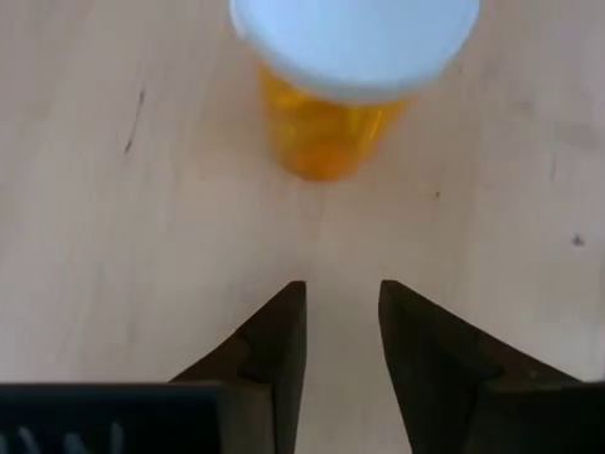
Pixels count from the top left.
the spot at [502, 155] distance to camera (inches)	5.4
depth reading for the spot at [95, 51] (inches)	5.3
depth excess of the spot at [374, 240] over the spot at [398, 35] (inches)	2.1
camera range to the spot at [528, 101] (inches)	5.7
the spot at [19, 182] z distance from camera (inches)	4.9
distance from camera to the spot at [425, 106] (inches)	5.5
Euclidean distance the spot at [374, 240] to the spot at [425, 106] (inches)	2.0
